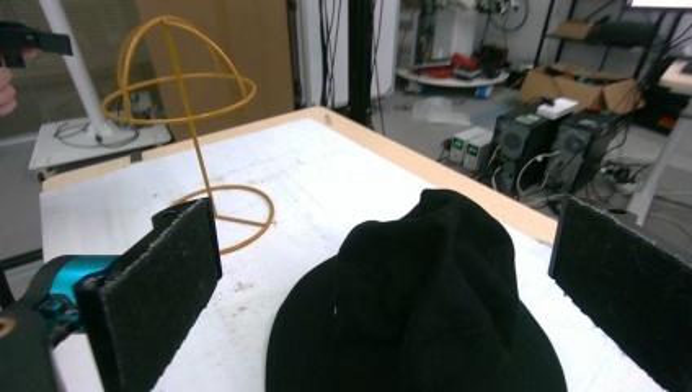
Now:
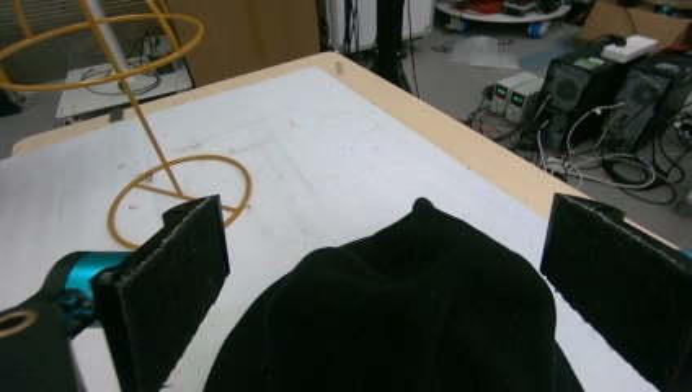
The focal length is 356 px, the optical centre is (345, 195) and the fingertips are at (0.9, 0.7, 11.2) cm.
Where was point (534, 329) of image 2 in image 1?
[502, 258]
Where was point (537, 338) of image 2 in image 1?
[504, 263]
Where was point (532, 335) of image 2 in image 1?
[502, 261]
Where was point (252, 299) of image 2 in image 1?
[295, 281]
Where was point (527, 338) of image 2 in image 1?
[500, 262]
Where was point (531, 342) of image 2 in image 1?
[502, 264]
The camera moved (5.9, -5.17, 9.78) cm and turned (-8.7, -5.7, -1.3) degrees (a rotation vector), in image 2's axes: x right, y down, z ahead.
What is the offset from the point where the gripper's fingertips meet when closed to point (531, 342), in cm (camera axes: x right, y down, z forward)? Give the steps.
Match in image 1: (502, 264)
Lens distortion: small
With the camera's turn undone = (502, 264) rotated by (8.7, 5.7, 1.3) degrees = (542, 215)
Disparity in y = 215 - 342 = -127 px
Pixels from centre = 215 - 195 = 20 px
Depth = (focal length * move down - pixels from centre * move ahead) / disparity = (356 * (-5.17) - 20 * 9.78) / (-127) = (-1840.52 - 195.6) / (-127) = -2036.12 / (-127) = 16.0 cm
Right of the camera = (x - centre x) * depth / focal length = (531 - 345) * 16.0 / 356 = 8.4 cm
Down from the camera = (y - centre y) * depth / focal length = (342 - 195) * 16.0 / 356 = 6.6 cm
From the fingertips = (right, down, depth) - fingertips = (8.4, 6.6, 16.0) - (0.9, 0.7, 11.2) = (7.5, 5.9, 4.8) cm
Between the fingers? no
